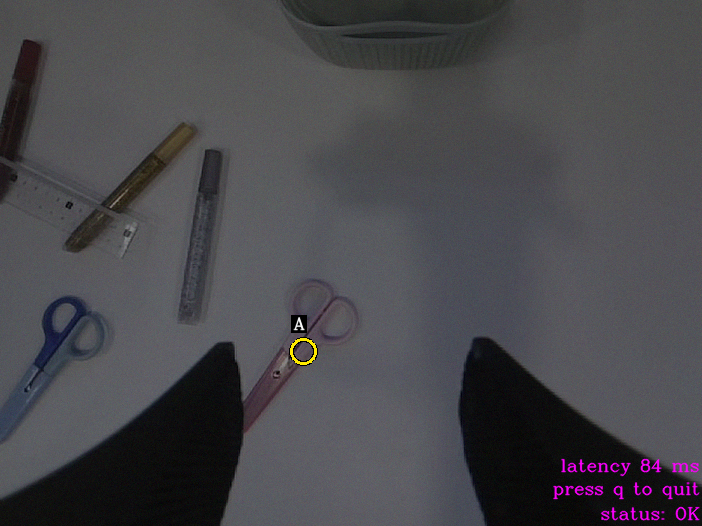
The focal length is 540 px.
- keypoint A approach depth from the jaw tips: 0.22 metres.
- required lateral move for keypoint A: Left.
